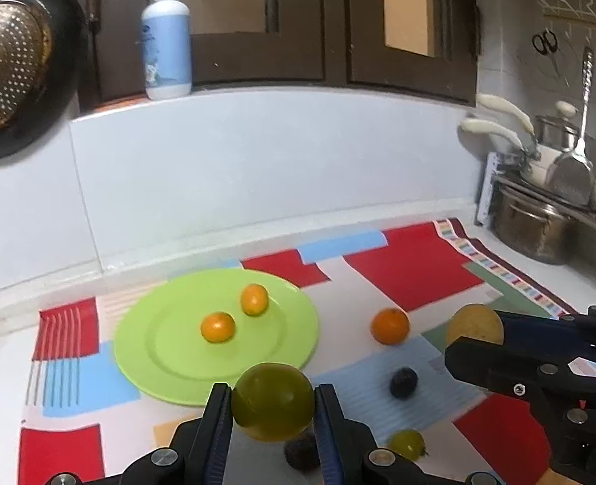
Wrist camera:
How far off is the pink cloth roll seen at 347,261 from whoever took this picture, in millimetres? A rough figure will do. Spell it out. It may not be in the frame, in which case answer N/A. N/A
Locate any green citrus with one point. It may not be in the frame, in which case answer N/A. 273,402
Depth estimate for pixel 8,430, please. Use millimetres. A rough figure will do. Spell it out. two hundred six millimetres
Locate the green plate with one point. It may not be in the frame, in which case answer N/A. 164,363
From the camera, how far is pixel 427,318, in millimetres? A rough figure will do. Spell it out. three hundred eighty-eight millimetres
